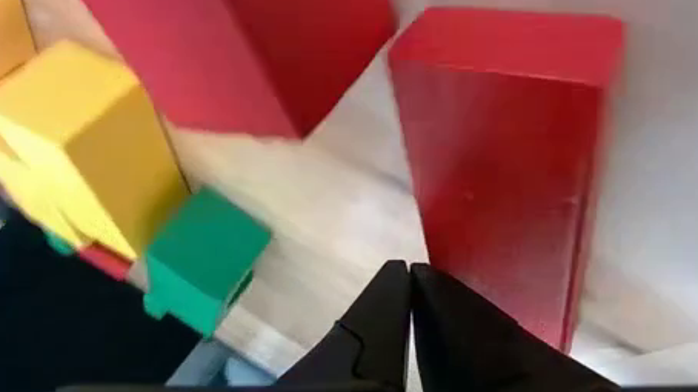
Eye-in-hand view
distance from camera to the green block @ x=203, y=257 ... 166 millimetres
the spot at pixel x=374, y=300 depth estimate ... 82 millimetres
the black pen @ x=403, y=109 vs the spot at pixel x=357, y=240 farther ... no black pen in this image
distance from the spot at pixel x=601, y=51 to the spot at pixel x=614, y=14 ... 8 millimetres
